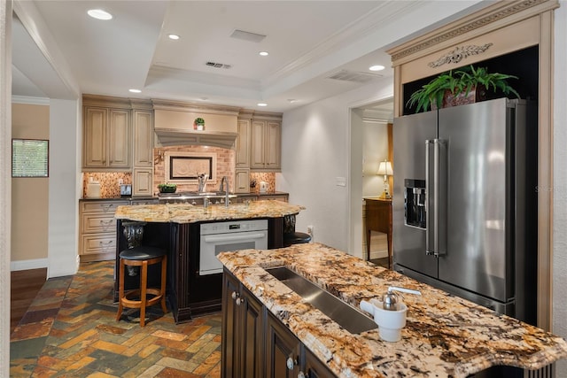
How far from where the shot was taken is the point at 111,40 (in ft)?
9.89

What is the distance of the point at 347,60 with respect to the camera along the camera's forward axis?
353cm

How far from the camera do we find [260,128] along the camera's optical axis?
659 centimetres

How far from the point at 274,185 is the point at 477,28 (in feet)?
16.3

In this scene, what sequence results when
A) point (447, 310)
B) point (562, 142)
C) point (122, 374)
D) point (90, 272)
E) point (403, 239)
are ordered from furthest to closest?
point (90, 272), point (403, 239), point (122, 374), point (562, 142), point (447, 310)

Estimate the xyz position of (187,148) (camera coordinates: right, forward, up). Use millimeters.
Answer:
(-1750, 6242, 742)

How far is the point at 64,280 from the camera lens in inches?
172

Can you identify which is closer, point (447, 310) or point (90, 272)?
point (447, 310)

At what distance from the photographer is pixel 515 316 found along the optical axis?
2.14 meters

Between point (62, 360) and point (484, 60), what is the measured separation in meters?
3.77

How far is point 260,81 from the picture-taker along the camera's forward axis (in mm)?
5465

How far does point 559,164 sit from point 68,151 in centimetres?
511

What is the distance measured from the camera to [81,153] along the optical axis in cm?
517

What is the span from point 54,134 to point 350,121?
3.90 meters

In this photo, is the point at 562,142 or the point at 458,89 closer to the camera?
the point at 562,142

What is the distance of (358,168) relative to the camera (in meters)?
4.80

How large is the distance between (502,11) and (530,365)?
89.0 inches

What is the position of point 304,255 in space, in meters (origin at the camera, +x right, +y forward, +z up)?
(0.13, 2.06, -0.40)

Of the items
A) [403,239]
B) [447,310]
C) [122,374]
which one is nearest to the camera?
[447,310]

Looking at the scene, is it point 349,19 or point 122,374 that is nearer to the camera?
point 122,374

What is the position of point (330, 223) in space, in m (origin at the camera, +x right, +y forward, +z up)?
(0.71, 5.16, -0.52)

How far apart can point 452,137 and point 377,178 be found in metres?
3.42

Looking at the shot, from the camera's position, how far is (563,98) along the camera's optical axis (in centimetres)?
198
